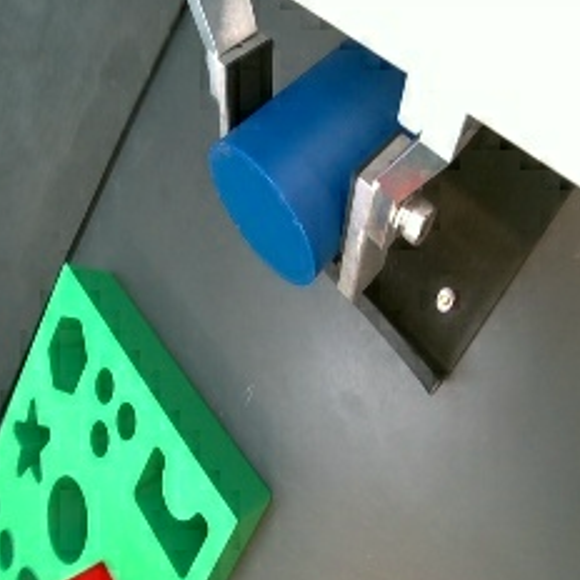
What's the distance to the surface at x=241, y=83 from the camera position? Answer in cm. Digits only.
14.4
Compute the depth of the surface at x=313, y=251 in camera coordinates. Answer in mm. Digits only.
126
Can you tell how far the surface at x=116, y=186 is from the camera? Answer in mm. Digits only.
386
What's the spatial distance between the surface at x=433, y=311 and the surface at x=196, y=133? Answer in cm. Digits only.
23.0
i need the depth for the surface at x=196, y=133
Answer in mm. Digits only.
346
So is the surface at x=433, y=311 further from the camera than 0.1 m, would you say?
yep
